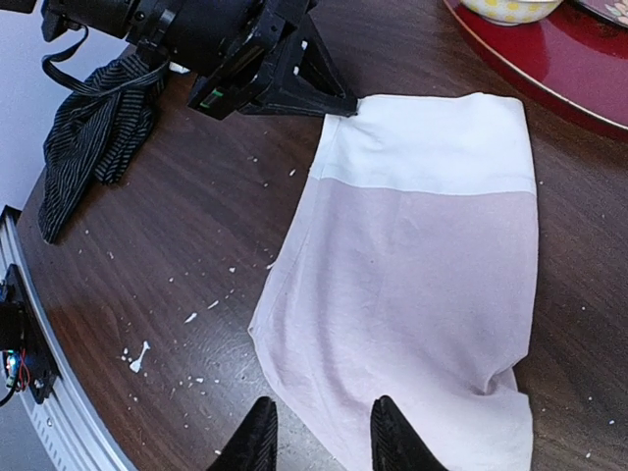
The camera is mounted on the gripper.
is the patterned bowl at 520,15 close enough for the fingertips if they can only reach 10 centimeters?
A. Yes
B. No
B. No
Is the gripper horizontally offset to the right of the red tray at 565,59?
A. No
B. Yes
A. No
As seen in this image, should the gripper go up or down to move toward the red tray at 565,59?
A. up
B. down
A. up
